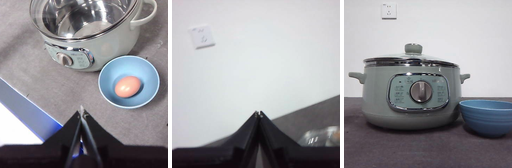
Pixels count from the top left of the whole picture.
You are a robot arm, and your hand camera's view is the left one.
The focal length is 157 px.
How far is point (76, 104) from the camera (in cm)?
39.1
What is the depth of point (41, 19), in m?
0.369
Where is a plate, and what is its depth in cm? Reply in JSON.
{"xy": [128, 64], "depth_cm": 36.4}
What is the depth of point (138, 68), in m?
0.361
